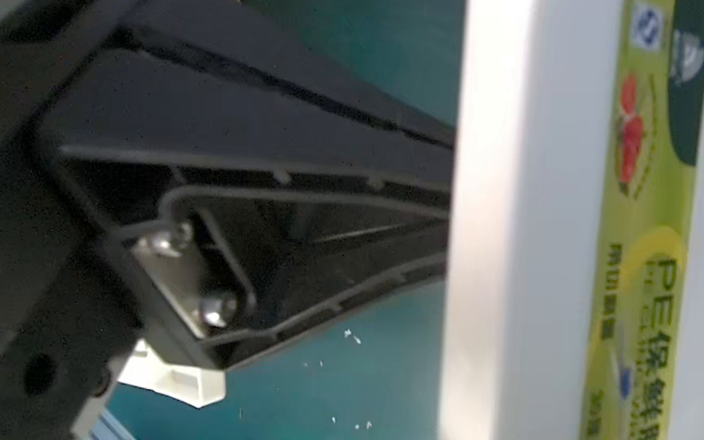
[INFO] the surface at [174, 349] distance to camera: 14 cm
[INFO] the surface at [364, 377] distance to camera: 34 cm
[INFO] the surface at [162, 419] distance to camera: 55 cm
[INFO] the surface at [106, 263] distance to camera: 12 cm
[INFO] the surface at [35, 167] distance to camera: 10 cm
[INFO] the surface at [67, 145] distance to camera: 10 cm
